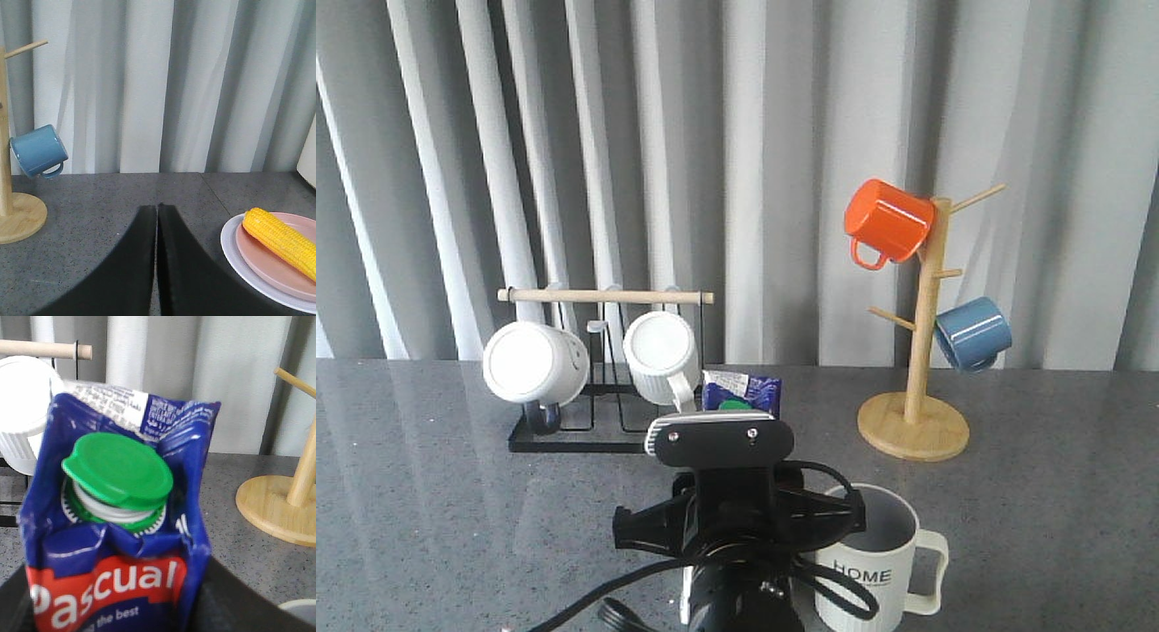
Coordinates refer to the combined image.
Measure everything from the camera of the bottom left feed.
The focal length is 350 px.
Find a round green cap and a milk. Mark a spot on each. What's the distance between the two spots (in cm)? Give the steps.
Round green cap: pixel (118, 470), depth ≈ 8.5 cm
Milk: pixel (111, 591), depth ≈ 8.4 cm
Gap in the image plane ≈ 2.9 cm
Depth gap = 8.5 - 8.4 = 0.1 cm
Distance = √(gap in the image plane² + depth gap²) = √(2.9² + 0.1²) = 2.9 cm
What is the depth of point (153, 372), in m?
0.506
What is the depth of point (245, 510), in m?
0.416
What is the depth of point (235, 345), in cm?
47.4
